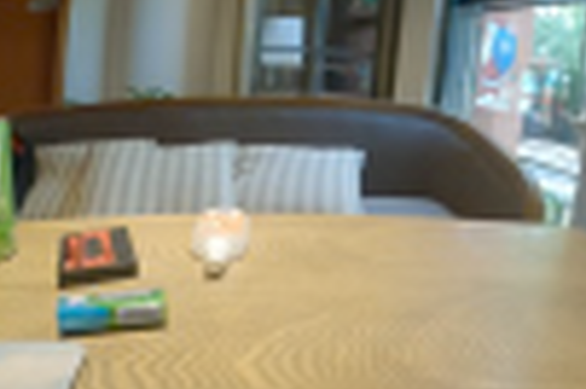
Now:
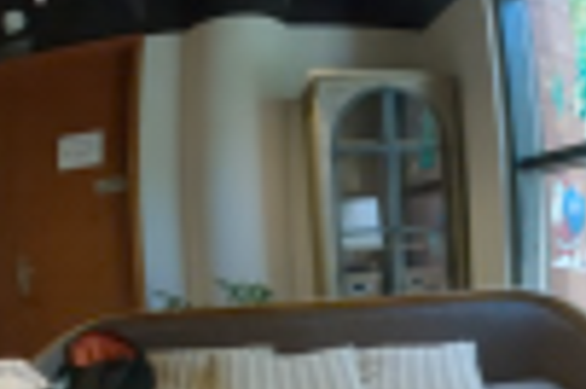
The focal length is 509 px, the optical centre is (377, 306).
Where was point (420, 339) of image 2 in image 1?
[305, 142]
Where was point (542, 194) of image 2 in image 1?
[474, 31]
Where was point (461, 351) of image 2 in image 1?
[346, 158]
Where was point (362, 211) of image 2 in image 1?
[286, 30]
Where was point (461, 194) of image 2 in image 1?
[393, 25]
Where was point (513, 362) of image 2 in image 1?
[401, 178]
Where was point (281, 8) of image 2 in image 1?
out of view
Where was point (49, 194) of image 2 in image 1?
out of view
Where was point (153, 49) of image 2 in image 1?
out of view
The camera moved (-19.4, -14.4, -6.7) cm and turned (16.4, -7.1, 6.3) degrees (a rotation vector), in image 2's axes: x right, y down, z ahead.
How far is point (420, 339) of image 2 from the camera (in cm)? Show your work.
Match in image 1: (305, 142)
Lens distortion: too large to triangulate
Depth ≈ 159.4 cm
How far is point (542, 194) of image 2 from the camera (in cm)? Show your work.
Match in image 1: (474, 31)
Lens distortion: too large to triangulate
Depth ≈ 239.6 cm
